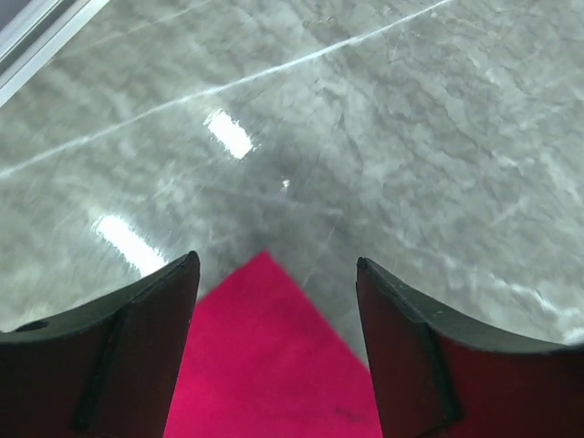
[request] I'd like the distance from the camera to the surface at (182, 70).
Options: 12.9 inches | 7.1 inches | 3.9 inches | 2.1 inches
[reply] 7.1 inches
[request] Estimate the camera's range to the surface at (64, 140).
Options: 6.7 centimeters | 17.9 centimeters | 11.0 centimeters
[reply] 17.9 centimeters
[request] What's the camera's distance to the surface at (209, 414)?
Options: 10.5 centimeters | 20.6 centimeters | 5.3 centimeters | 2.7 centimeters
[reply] 20.6 centimeters
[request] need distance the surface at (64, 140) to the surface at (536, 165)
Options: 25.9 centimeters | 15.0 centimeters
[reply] 25.9 centimeters
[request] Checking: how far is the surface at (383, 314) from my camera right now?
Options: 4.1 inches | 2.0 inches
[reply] 4.1 inches
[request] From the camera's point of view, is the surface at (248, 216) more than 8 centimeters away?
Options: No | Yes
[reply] Yes
